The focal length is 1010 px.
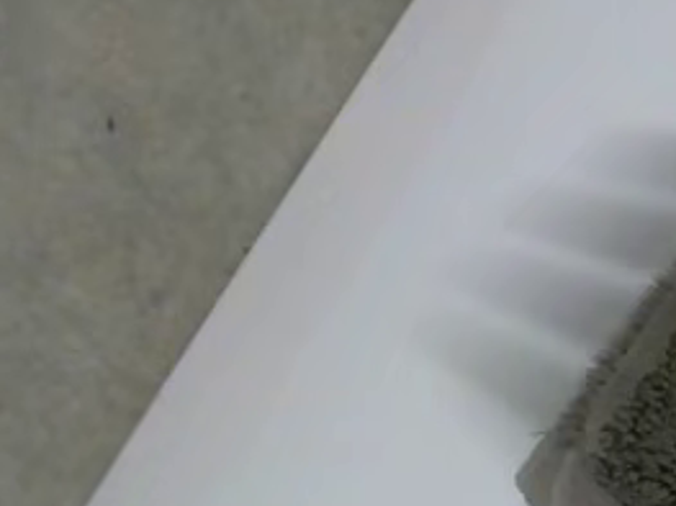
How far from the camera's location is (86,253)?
0.564 meters

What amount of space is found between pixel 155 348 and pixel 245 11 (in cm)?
19.2

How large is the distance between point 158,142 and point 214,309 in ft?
0.314

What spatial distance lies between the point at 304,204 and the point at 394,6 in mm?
137

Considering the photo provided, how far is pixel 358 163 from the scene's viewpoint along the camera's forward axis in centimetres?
50.1

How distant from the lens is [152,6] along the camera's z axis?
553 mm

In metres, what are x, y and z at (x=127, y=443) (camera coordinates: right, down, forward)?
(-0.112, 0.103, 0.581)

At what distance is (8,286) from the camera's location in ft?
1.822

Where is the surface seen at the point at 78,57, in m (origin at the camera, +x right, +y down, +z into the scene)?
(-0.133, -0.102, 0.547)

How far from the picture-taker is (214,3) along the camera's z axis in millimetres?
561

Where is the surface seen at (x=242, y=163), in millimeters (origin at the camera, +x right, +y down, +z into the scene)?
(-51, -51, 579)

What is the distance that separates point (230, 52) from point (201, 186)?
7.5cm

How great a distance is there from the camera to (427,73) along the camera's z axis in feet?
1.615

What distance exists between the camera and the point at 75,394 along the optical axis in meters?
0.573

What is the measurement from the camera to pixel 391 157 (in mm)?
464

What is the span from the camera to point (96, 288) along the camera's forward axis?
1.862 feet
